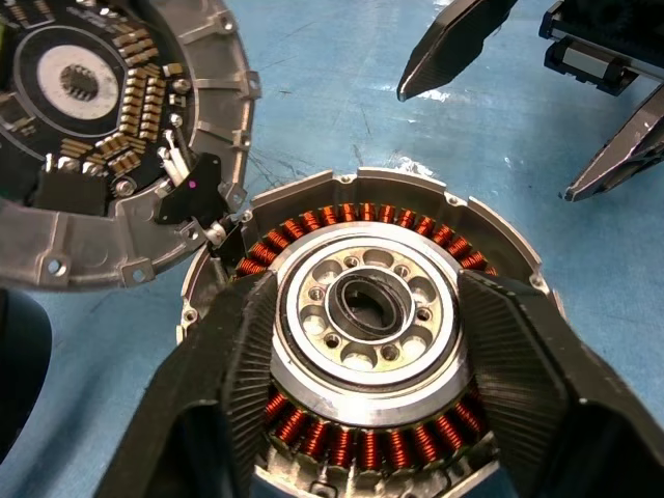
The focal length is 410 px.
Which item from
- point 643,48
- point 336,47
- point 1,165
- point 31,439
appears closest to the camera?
point 1,165

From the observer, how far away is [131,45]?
10.0 cm

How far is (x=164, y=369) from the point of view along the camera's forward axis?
6.7cm

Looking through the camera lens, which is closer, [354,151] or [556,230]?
[556,230]

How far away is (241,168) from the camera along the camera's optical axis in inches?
4.64

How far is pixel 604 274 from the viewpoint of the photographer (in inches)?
5.98

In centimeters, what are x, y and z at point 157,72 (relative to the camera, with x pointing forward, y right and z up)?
(10.5, -4.5, 4.7)

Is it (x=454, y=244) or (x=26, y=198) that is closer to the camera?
(x=26, y=198)

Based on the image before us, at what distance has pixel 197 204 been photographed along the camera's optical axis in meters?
0.11

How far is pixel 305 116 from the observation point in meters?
0.22

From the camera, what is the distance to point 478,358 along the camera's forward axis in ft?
0.31

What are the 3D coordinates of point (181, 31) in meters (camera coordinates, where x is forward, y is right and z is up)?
(0.105, -0.039, 0.058)

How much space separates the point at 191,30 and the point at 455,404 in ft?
0.37

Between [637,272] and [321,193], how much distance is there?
0.12m

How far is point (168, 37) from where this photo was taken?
4.13 inches

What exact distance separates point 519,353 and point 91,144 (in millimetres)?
104

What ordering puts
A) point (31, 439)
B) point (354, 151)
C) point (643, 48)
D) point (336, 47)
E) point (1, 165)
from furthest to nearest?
point (336, 47) > point (354, 151) > point (643, 48) > point (31, 439) > point (1, 165)

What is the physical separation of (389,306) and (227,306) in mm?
42

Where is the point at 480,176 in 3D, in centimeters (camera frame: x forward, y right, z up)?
(18.8, 6.8, 3.6)

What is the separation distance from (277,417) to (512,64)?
0.841 ft

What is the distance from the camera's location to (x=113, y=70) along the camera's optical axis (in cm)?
9.8

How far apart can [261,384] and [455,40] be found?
0.15 metres

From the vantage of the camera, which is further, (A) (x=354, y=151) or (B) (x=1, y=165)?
(A) (x=354, y=151)
